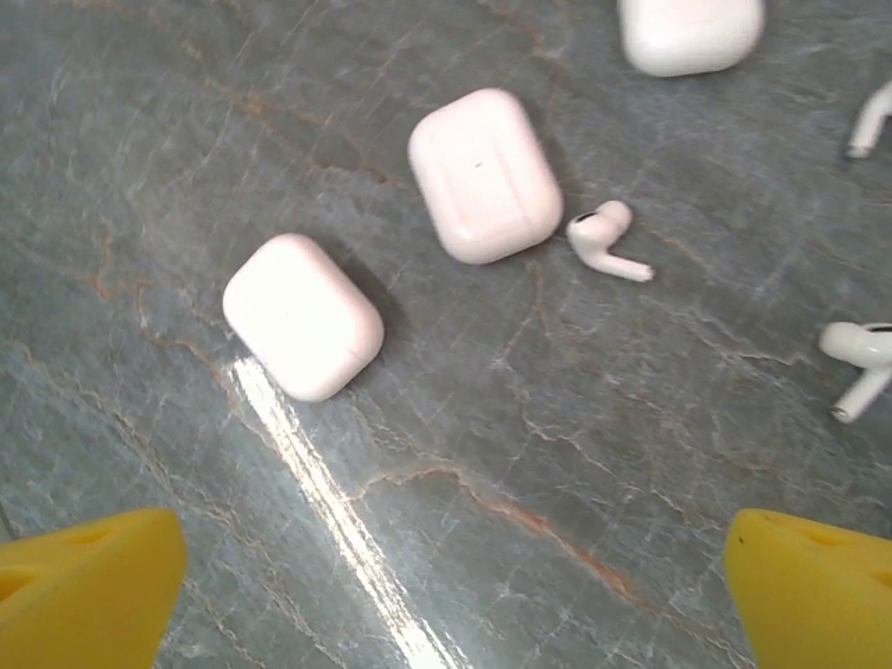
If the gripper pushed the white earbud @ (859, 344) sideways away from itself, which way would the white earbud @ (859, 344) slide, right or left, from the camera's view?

right

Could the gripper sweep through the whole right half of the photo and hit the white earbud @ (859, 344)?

yes

